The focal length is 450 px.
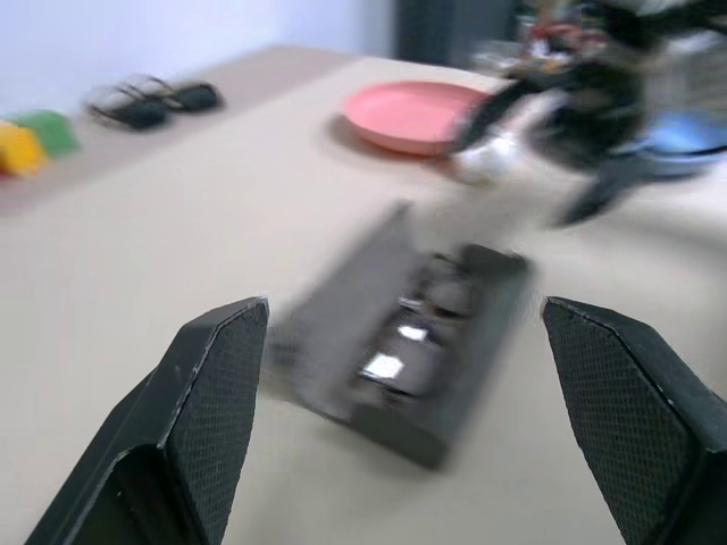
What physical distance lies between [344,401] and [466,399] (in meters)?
0.066

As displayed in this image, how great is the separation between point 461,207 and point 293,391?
229 mm

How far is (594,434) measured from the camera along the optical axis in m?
0.081

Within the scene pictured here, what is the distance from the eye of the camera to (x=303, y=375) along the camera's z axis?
10.03 inches

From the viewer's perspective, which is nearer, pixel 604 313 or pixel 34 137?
pixel 604 313

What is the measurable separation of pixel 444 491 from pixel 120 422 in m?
0.179

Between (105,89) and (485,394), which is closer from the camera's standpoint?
(485,394)

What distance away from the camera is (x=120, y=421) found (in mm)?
60

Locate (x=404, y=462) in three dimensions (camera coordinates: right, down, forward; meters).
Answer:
(0.020, 0.092, 0.218)

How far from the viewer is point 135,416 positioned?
0.061 m

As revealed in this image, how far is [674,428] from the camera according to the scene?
6.0cm

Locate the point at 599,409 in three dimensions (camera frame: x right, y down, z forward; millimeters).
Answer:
(42, 24, 79)

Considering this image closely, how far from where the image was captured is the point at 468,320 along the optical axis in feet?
0.852

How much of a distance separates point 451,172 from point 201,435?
417mm

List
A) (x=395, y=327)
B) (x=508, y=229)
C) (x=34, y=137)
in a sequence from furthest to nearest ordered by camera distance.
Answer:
(x=34, y=137)
(x=508, y=229)
(x=395, y=327)

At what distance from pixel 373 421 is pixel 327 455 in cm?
2.8

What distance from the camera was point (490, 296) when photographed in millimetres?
268

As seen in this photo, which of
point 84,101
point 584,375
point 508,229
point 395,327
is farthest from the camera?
point 84,101

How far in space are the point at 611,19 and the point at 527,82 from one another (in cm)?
6.1

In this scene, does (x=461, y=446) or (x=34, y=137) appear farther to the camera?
(x=34, y=137)

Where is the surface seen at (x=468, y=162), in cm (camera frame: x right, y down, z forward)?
(9.9, -10.6, 42.1)

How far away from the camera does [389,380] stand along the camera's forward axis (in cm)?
24.8

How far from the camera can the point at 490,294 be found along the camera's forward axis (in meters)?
0.271
